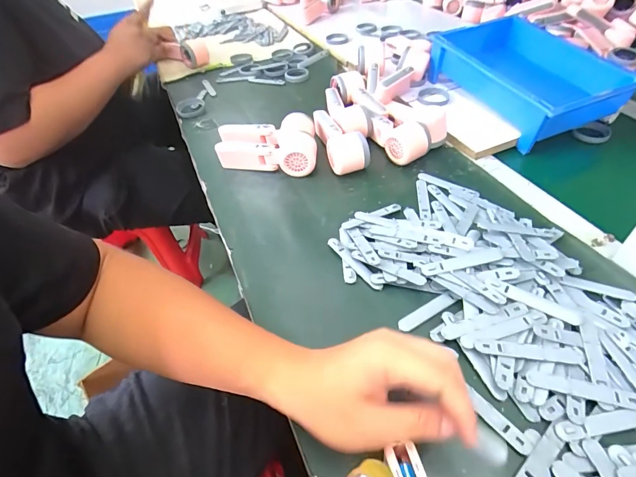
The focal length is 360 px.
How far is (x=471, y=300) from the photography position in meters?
0.38

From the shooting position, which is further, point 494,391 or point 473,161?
point 473,161

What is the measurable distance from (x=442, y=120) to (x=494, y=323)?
1.192ft

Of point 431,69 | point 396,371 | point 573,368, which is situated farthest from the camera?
point 431,69

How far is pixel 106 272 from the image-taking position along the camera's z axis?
34.0 cm

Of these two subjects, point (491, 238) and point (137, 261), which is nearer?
point (137, 261)

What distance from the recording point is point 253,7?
4.374ft

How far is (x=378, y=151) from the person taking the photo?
61.0cm

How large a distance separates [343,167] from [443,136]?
18.2 cm

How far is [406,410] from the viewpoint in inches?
9.82

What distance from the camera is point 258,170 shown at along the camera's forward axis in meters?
0.61

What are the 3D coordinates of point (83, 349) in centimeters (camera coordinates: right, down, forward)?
(-79.7, 37.8, 124.2)

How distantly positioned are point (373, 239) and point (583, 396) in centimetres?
26.4

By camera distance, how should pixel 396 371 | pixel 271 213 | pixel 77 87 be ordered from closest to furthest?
pixel 396 371 < pixel 271 213 < pixel 77 87

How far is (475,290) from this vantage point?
1.273 feet

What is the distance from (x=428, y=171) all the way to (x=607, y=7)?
65.2 cm

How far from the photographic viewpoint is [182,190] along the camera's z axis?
1.02 meters

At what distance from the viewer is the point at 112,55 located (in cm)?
84.2

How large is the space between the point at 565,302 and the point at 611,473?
156 mm

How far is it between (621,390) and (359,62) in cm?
72.5

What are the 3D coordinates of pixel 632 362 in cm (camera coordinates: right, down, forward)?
(29.8, 11.7, 33.2)

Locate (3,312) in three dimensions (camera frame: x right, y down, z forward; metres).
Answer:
(-0.197, 0.046, 0.230)
